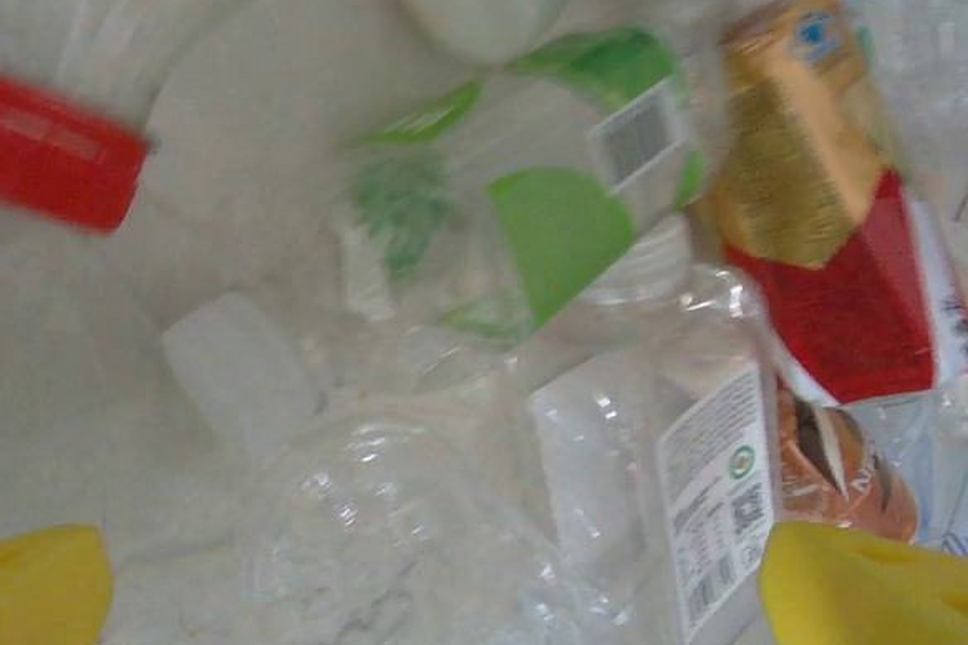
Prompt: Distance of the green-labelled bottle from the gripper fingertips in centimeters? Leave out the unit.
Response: 8.4

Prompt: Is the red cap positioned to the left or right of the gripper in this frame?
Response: left

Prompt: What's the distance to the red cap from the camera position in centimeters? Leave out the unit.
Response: 9.6

